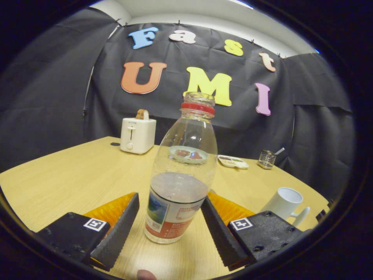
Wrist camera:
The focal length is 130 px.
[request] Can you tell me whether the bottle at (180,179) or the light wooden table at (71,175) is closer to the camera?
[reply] That would be the bottle.
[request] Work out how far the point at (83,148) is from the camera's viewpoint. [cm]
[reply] Maybe 39.7 centimetres.
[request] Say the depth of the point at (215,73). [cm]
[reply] It's about 80.2 centimetres away.
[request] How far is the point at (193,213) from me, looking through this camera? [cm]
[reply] Its depth is about 11.3 centimetres.
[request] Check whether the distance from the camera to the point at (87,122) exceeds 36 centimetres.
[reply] yes
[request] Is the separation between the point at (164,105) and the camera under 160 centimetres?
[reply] yes
